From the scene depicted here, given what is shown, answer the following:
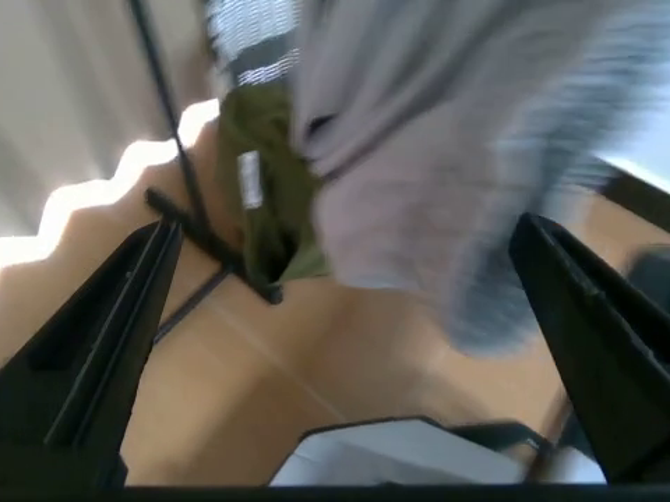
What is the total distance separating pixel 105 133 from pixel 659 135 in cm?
117.9

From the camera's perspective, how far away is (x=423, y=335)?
90.6 centimetres

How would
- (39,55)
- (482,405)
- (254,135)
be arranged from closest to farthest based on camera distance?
(254,135)
(39,55)
(482,405)

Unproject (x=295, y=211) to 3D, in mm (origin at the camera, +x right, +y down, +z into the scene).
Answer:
(-49, -50, 557)

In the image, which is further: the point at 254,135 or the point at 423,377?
the point at 423,377

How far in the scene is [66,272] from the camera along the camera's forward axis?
898 mm

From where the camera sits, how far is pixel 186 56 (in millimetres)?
958

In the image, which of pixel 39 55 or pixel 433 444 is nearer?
pixel 433 444

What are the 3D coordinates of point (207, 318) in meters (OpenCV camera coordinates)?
(-0.245, 0.127, 0.871)

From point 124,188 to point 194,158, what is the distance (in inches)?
6.67

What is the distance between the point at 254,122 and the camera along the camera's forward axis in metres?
0.50

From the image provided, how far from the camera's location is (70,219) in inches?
37.48

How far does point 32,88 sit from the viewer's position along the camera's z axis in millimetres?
731

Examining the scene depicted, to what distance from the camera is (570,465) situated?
1.019 feet

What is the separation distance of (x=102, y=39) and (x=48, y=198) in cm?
33.5

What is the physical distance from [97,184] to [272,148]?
2.058ft

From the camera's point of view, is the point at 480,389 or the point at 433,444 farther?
the point at 480,389

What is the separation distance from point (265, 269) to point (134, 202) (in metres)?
0.52

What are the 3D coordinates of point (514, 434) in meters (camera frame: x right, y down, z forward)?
(0.221, 0.227, 0.583)

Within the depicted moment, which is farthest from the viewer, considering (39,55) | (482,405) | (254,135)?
(482,405)

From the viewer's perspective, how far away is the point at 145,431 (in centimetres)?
76.2

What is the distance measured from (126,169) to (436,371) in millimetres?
777

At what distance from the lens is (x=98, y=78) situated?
822mm
